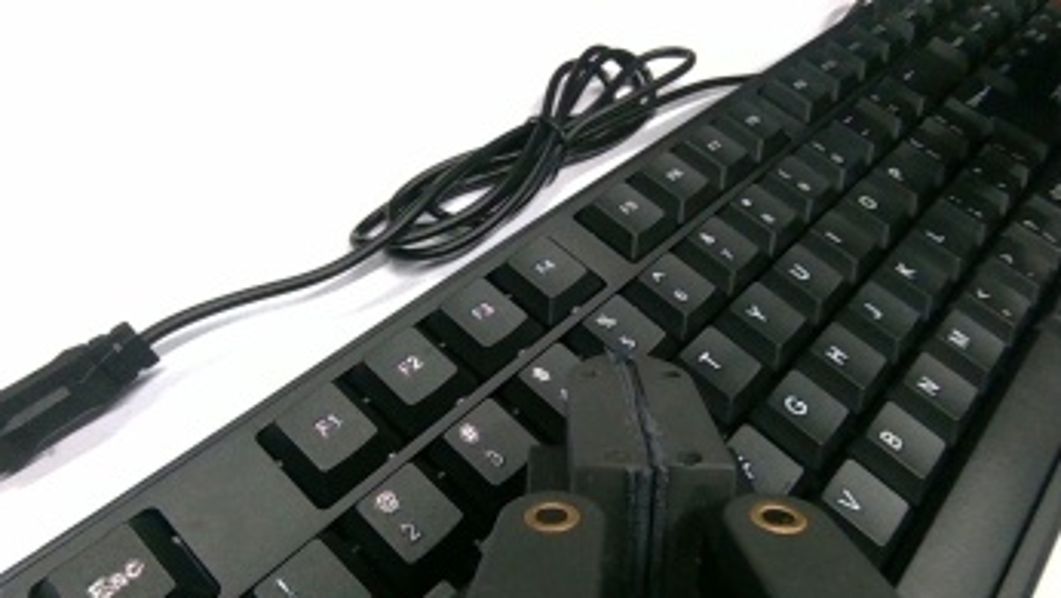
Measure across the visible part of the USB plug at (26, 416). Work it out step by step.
Physical size ≈ 1.2 cm
Edges: (10, 388), (43, 447)
Size in the image = √((43 − 10)² + (447 − 388)²) = 68 px
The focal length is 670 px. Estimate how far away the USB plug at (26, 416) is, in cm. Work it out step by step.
Distance = focal length × physical size ÷ size in the image = 670 × 1.2 ÷ 68 = 11.8 cm
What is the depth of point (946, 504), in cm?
13.0
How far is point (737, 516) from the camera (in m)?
0.067
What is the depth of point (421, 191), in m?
0.181
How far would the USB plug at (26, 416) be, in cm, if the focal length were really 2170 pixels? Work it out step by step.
Distance = focal length × physical size ÷ size in the image = 2170 × 1.2 ÷ 68 = 38.3 cm
